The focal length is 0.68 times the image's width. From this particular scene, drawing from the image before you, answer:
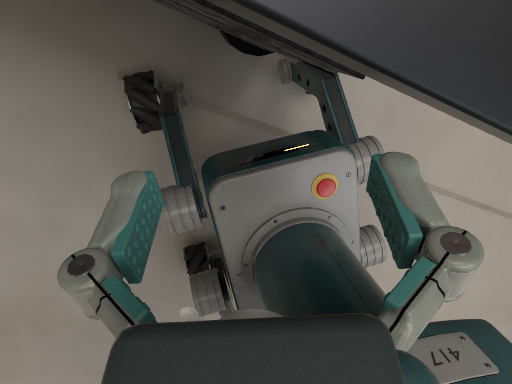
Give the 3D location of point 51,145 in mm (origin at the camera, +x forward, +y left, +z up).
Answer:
(907, 524, 119)

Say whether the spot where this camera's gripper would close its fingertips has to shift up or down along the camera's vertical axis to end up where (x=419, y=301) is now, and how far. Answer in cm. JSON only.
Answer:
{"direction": "down", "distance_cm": 2.8}

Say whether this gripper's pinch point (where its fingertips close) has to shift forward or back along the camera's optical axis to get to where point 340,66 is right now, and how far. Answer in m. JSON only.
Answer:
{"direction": "forward", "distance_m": 0.258}

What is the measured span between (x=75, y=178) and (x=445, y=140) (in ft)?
3.725

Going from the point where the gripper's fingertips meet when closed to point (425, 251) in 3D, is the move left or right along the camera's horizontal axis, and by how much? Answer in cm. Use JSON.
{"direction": "right", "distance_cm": 3.9}

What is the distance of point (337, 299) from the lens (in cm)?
43.2

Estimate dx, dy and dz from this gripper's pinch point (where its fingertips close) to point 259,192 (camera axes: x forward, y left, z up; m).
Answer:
(0.451, -0.003, -0.006)

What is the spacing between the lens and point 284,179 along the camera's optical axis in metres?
0.571

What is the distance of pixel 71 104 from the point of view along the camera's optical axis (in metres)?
0.876

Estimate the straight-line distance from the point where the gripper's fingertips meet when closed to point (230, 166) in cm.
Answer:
46.6

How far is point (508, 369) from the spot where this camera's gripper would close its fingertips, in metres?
0.294

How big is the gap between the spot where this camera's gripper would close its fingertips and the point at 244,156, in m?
0.494

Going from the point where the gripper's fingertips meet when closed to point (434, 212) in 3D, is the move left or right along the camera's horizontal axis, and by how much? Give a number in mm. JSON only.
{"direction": "right", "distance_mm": 45}

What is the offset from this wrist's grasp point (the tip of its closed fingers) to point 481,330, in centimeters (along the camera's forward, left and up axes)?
(19.9, -20.1, -13.0)

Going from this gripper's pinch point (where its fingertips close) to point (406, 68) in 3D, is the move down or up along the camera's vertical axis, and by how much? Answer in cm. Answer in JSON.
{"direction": "up", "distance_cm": 2.5}

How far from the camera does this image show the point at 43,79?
2.755 ft

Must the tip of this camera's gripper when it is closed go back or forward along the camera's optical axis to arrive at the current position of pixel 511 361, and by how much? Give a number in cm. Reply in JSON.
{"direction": "forward", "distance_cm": 17.0}

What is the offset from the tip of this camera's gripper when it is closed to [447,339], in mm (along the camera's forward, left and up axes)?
(182, -161, -131)

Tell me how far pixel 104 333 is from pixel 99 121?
731mm

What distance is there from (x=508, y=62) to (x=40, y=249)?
3.848 ft
